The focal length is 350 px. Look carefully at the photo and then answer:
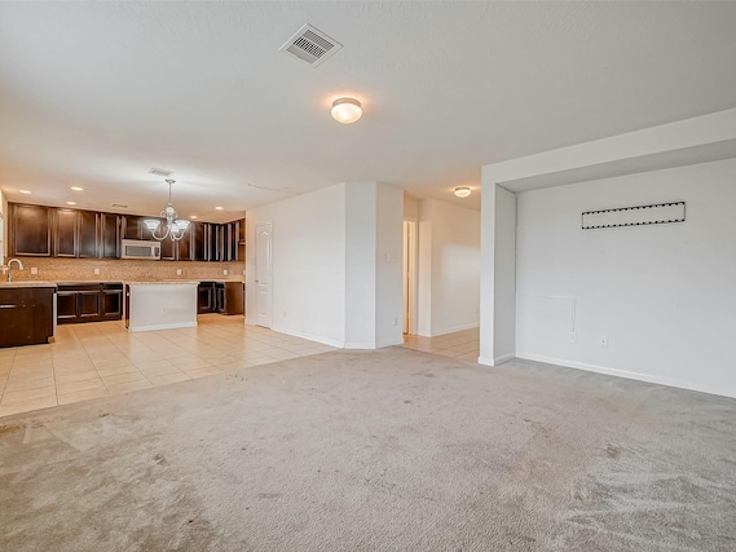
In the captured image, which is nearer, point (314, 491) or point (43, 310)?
point (314, 491)

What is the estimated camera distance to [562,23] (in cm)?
198

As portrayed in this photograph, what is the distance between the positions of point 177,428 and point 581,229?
185 inches

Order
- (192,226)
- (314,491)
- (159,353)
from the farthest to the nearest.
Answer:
(192,226)
(159,353)
(314,491)

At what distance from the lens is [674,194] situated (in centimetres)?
378

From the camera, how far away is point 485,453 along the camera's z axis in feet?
7.54

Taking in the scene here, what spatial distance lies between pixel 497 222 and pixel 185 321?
20.6 ft

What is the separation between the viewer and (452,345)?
5640 mm

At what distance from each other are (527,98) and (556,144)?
1182 mm

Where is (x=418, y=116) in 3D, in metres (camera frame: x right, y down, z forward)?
(0.44, -1.40, 3.14)

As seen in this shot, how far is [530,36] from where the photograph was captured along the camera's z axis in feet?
6.84

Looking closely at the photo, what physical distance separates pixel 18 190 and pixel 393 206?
20.7ft

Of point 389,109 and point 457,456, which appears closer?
point 457,456

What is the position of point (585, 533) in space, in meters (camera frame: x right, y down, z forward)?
(0.97, 1.16, 1.61)

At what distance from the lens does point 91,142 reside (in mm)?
3732

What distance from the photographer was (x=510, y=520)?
168 centimetres

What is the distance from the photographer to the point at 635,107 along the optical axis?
9.62ft

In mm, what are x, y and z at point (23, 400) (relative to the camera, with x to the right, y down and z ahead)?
(-3046, 1100, 3089)

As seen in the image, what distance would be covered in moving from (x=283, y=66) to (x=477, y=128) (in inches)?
74.7

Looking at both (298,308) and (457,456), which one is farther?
(298,308)

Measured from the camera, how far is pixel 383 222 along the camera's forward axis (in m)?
5.49

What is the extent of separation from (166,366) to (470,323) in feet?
18.2

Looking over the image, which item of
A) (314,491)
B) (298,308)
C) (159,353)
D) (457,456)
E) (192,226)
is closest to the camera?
(314,491)
